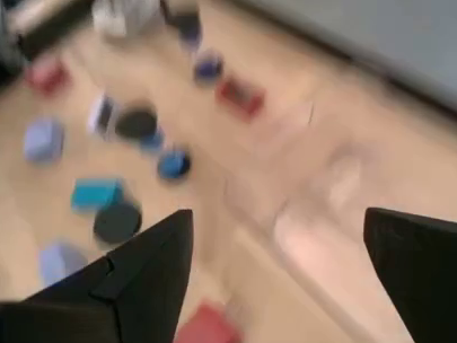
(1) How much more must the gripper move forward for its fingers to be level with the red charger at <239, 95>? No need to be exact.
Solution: For the fingertips to be even with the red charger at <239, 95>, the arm must advance 38 cm.
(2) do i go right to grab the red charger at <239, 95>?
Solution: No
